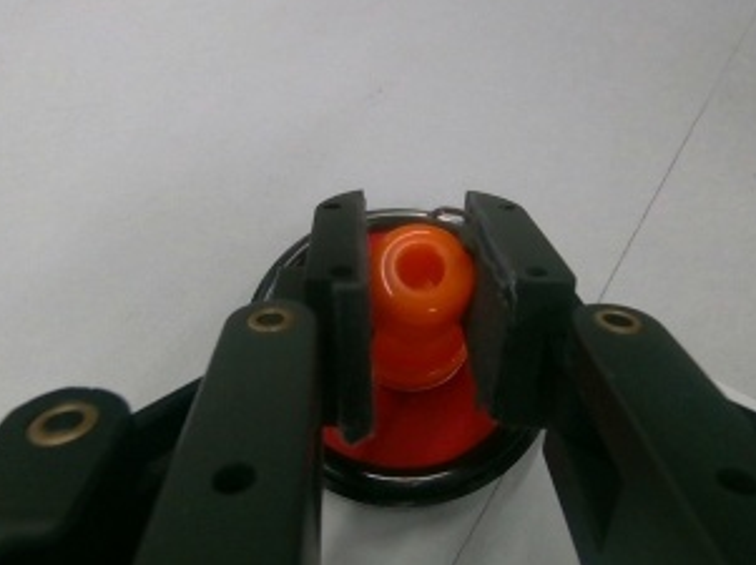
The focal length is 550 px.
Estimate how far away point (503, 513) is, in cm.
11.3
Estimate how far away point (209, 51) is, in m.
0.178
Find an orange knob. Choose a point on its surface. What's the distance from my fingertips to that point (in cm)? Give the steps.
Where the fingertips would meet: pixel (400, 270), depth: about 10.8 cm
Orange knob: pixel (423, 262), depth: about 10.3 cm
Ahead = object depth - fingertip depth = 10.3 - 10.8 = -0.5 cm
Right of the fingertips: about 0.4 cm
Down from the fingertips: about -0.1 cm
Distance = sqrt(ahead^2 + right^2 + down^2) = sqrt((-0.5)^2 + 0.4^2 + (-0.1)^2) = 0.6 cm
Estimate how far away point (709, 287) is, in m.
0.137
